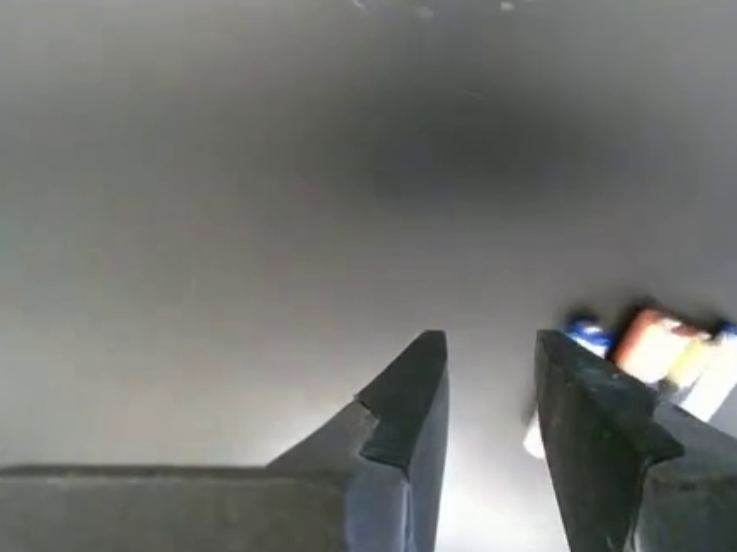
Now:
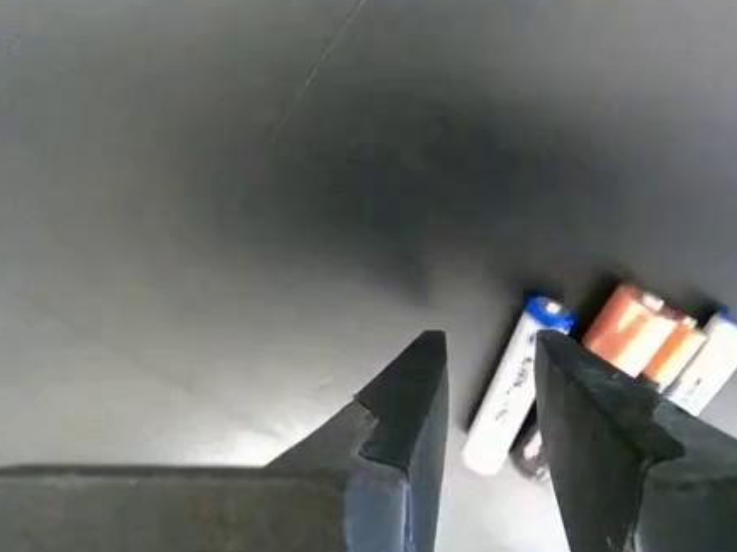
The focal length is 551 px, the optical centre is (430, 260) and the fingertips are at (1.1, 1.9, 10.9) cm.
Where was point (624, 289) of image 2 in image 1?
[647, 310]
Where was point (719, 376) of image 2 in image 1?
[727, 382]
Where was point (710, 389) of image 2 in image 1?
[720, 395]
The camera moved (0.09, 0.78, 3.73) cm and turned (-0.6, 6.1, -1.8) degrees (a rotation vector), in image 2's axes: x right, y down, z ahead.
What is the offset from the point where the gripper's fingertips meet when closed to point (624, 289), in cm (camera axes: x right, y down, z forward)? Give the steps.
Same point in image 1: (647, 310)
Lens distortion: small
Corrected for the turn = (647, 310) rotated by (0.6, -6.1, 1.8) degrees = (580, 308)
Parallax in x = 580 - 624 = -44 px
Pixels from centre = 580 - 430 = 150 px
Depth = (focal length · move right - pixels from centre · move ahead) / parallax = (551 · 0.09 - 150 · 3.73) / (-44) = (49.59 - 559.5) / (-44) = -509.91 / (-44) = 11.6 cm
Right of the camera = (x - centre x) · depth / focal length = (624 - 430) · 11.6 / 551 = 4.1 cm
Down from the camera = (y - centre y) · depth / focal length = (289 - 260) · 11.6 / 551 = 0.6 cm
Offset = (right, down, depth) - fingertips = (4.1, 0.6, 11.6) - (1.1, 1.9, 10.9) = (3.0, -1.3, 0.7) cm
Between the fingers? maybe
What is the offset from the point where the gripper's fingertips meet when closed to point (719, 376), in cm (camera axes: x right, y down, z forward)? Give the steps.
Same point in image 1: (727, 382)
Lens distortion: small
Corrected for the turn = (727, 382) rotated by (0.6, -6.1, 1.8) degrees = (651, 378)
Parallax in x = 651 - 719 = -68 px
Pixels from centre = 651 - 430 = 221 px
Depth = (focal length · move right - pixels from centre · move ahead) / parallax = (551 · 0.09 - 221 · 3.73) / (-68) = (49.59 - 824.33) / (-68) = -774.74 / (-68) = 11.4 cm
Right of the camera = (x - centre x) · depth / focal length = (719 - 430) · 11.4 / 551 = 6.0 cm
Down from the camera = (y - centre y) · depth / focal length = (376 - 260) · 11.4 / 551 = 2.4 cm
Offset = (right, down, depth) - fingertips = (6.0, 2.4, 11.4) - (1.1, 1.9, 10.9) = (4.9, 0.5, 0.5) cm
Between the fingers? maybe
